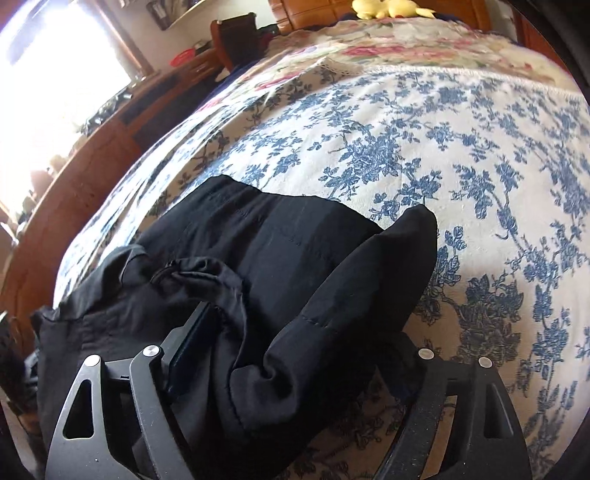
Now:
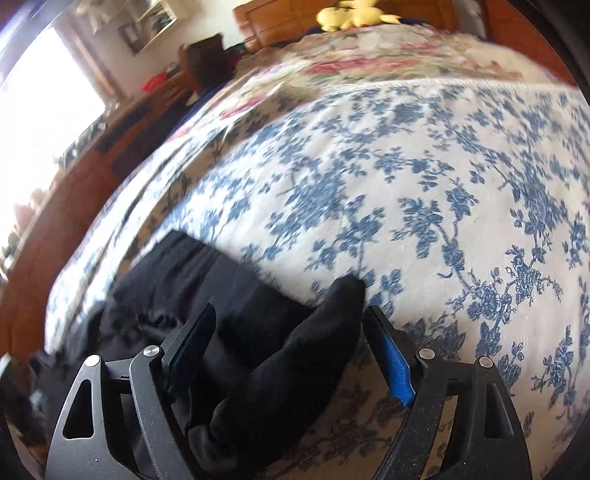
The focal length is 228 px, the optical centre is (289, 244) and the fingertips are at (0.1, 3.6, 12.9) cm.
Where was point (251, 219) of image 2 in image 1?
[301, 172]
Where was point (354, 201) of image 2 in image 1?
[411, 162]
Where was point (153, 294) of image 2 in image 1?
[191, 239]
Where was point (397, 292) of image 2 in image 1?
[461, 248]
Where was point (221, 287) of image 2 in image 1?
[284, 220]
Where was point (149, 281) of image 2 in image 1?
[184, 228]
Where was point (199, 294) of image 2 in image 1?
[256, 237]
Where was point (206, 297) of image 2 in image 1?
[266, 237]
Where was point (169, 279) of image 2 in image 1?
[211, 225]
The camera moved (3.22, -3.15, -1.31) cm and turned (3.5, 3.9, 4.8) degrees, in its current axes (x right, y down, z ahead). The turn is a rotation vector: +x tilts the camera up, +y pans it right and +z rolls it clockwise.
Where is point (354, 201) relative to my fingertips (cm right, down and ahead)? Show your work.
Same point in image 1: (411, 162)
Lens distortion: too large to triangulate
Depth: about 19.6 cm
Right of the camera: about 5.8 cm
Down from the camera: about -3.9 cm
From the fingertips = (right, down, depth) - fingertips = (5.8, -3.9, 19.6) - (0.1, 3.6, 12.9) = (5.7, -7.5, 6.7) cm
Between the fingers? no
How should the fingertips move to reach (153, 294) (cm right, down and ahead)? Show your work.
Same point in image 1: (191, 239)
Lens distortion: too large to triangulate
Depth: about 18.4 cm
Right of the camera: about -12.9 cm
Down from the camera: about 4.7 cm
From the fingertips = (right, down, depth) - fingertips = (-12.9, 4.7, 18.4) - (0.1, 3.6, 12.9) = (-13.0, 1.1, 5.5) cm
Between the fingers? no
